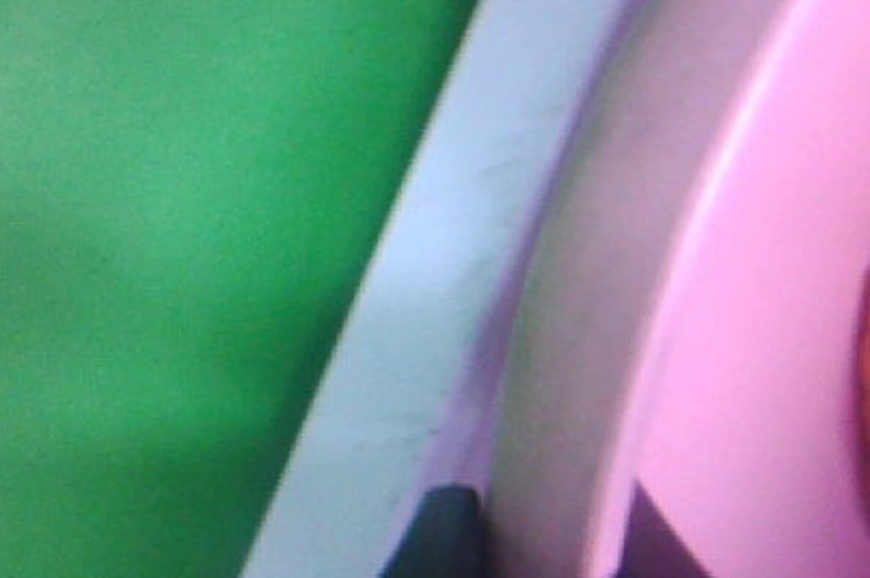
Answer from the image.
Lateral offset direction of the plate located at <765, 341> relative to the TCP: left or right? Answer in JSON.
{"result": "right"}
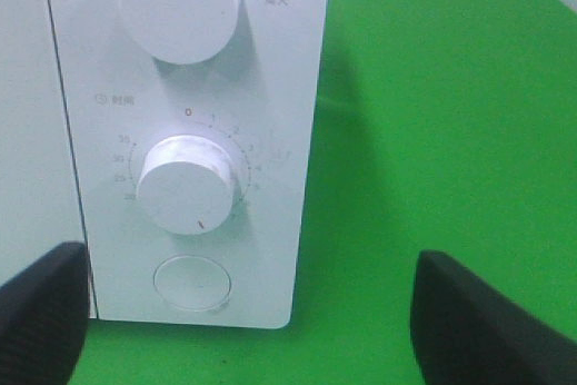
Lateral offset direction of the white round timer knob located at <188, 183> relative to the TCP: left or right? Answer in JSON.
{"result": "left"}
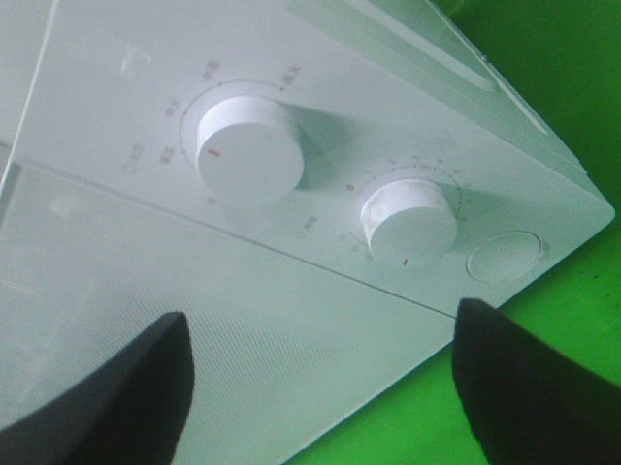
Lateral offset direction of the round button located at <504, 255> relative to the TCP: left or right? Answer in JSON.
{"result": "right"}
